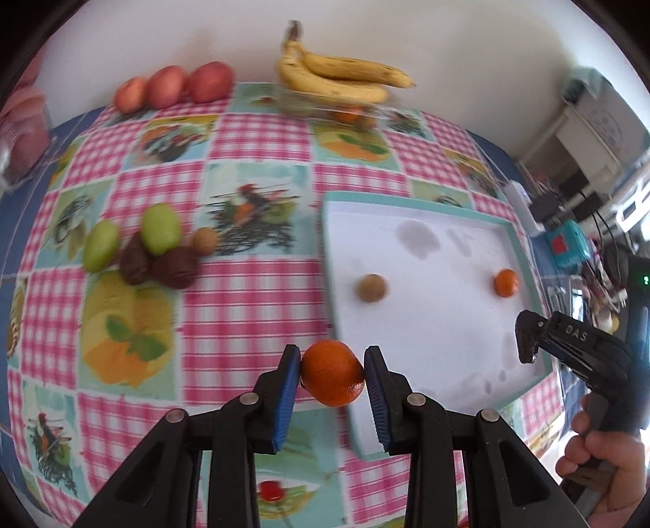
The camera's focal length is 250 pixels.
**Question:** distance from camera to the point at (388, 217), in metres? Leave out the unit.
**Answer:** 0.258

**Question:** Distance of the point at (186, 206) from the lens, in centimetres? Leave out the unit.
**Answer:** 20.9

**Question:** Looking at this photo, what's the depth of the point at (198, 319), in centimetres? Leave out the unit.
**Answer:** 17.9

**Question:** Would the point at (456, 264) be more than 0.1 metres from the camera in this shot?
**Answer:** Yep

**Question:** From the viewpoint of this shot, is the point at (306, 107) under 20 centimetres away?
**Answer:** Nope

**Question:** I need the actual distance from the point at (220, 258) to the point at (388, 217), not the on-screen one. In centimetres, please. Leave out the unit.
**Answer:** 17.6

